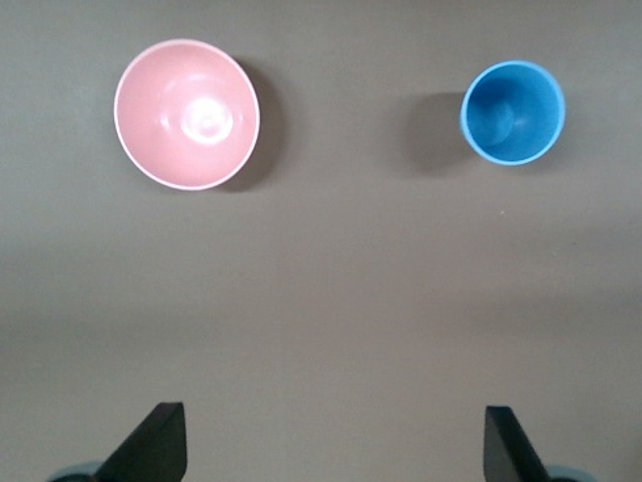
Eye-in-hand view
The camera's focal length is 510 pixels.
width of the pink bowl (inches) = 5.3
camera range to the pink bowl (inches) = 20.0
